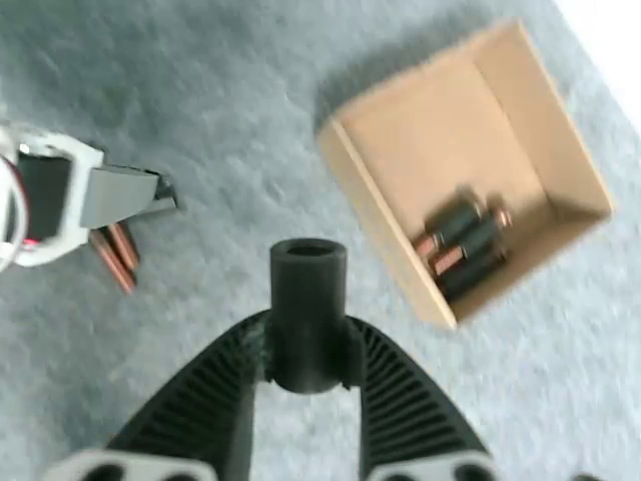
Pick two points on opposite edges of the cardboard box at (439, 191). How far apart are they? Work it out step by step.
Physical size: about 15.5 cm
Endpoints: (367, 232), (569, 119)
Apparent size = sqrt((569 - 367)^2 + (232 - 119)^2) = 231 px
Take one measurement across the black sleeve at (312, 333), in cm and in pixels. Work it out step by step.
Physical size: about 4.0 cm
Endpoints: (312, 237), (312, 393)
Apparent size = 393 - 237 = 156 px
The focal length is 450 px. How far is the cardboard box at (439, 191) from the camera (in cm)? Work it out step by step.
Distance = focal length * physical size / apparent size = 450 * 15.5 / 231 = 30.2 cm
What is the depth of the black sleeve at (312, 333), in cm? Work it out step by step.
Distance = focal length * physical size / apparent size = 450 * 4.0 / 156 = 11.5 cm
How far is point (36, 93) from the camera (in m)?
0.273
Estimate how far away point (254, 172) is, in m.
0.303
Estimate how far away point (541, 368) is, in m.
0.351
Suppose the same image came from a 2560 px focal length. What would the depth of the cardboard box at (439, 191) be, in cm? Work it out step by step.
Distance = focal length * physical size / apparent size = 2560 * 15.5 / 231 = 171.8 cm
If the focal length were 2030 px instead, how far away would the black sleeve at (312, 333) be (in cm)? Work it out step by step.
Distance = focal length * physical size / apparent size = 2030 * 4.0 / 156 = 52.1 cm
